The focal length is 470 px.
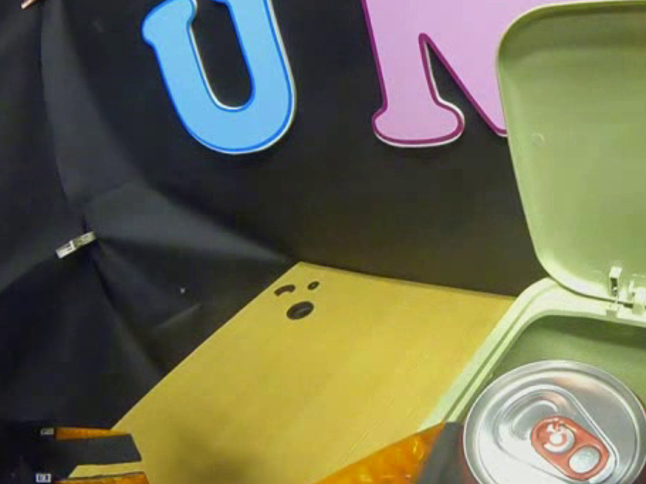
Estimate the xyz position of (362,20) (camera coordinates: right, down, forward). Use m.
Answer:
(0.017, -0.256, 0.433)

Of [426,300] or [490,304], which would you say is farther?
[426,300]

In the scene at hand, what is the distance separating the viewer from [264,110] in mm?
611

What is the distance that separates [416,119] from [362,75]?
0.09 m

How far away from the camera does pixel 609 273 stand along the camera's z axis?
8.64 inches

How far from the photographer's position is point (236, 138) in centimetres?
69.1

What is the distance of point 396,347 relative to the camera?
2.119ft

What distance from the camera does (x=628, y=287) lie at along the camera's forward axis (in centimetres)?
21.8

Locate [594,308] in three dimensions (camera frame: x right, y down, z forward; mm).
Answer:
(159, 47, 235)

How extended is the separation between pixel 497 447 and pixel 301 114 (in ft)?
1.77

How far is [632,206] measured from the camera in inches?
7.23

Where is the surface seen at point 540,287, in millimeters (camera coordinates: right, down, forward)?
(131, 32, 256)

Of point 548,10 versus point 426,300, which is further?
point 426,300

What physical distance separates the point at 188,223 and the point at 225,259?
125 mm

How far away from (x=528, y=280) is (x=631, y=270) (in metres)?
0.39

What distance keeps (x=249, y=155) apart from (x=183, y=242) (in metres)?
0.41

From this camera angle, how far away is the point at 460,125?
0.45 meters

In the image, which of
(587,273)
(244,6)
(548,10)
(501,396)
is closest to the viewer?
(501,396)

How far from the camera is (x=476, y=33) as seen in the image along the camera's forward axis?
14.32 inches

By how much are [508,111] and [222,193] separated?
73.9 cm

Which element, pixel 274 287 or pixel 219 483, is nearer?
pixel 219 483

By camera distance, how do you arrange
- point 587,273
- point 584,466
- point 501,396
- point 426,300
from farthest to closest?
point 426,300, point 587,273, point 501,396, point 584,466

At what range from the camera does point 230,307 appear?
1.11 meters
